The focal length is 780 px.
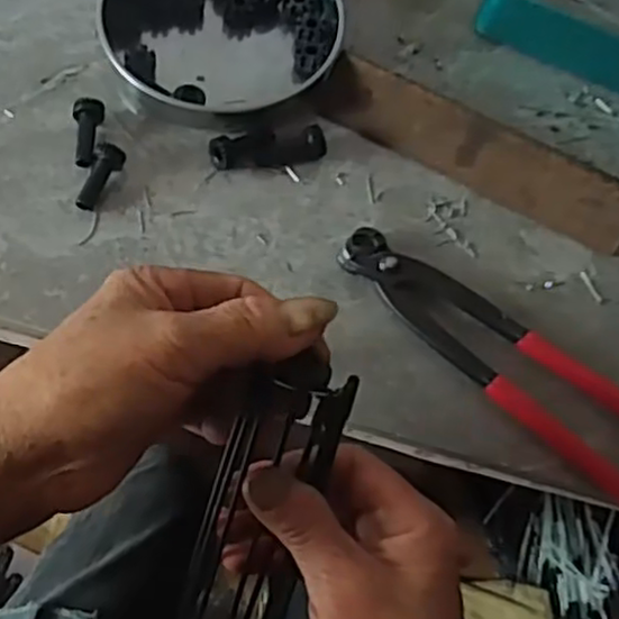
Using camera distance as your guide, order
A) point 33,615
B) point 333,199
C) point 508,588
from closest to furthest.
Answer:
point 333,199
point 33,615
point 508,588

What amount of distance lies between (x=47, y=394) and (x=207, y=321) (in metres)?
0.059

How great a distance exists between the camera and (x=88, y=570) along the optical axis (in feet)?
1.746

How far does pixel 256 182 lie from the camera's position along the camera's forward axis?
1.456ft

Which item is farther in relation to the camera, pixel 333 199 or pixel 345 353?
pixel 333 199

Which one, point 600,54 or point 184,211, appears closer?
point 184,211

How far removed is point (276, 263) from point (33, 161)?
5.92 inches

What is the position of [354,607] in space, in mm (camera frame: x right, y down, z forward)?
(13, 107, 282)

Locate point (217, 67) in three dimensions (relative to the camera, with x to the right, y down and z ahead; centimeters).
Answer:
(-6.0, -14.7, 47.6)

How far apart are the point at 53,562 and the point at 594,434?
375 millimetres

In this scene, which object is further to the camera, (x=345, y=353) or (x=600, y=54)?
(x=600, y=54)

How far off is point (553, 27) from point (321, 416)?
0.325 metres

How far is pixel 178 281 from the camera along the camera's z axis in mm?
286

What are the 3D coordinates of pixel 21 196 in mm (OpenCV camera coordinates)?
(-162, -63, 413)

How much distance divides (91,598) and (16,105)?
330 millimetres

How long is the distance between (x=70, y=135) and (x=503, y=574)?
3.184 feet

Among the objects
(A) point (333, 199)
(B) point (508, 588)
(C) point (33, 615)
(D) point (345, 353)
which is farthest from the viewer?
(B) point (508, 588)

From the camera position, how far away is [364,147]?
0.471 metres

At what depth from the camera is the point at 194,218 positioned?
42.6 cm

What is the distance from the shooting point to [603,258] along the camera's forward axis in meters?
0.466

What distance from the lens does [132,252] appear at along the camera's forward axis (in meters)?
0.410

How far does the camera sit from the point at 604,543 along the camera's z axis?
3.690 feet

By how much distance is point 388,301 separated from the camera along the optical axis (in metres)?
0.420
